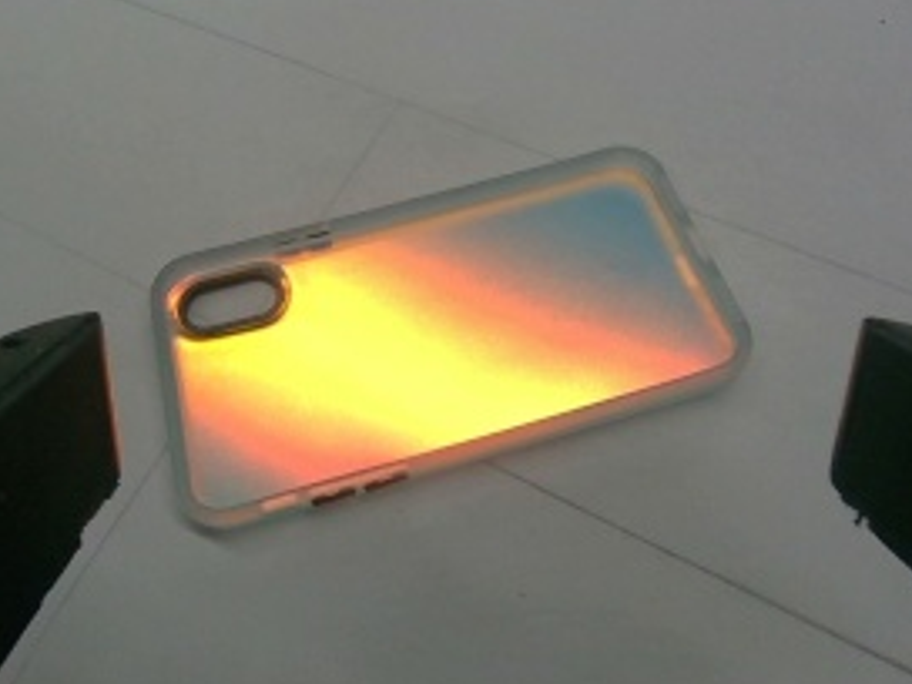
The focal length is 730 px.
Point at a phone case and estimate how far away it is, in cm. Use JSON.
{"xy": [501, 310], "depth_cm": 20.1}
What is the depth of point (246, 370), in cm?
19.8
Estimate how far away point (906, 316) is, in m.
0.193
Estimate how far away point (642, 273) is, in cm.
20.4
